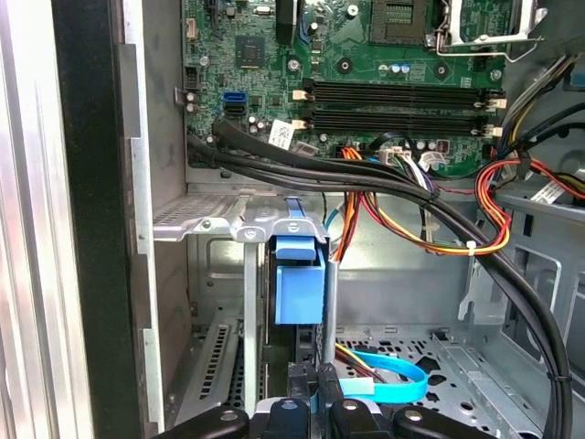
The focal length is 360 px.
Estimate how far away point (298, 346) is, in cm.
16.9
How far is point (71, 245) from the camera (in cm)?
13.1
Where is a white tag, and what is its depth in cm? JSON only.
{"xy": [281, 133], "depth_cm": 21.2}
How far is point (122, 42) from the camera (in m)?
0.124
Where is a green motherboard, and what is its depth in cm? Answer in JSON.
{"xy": [344, 43], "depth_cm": 26.8}
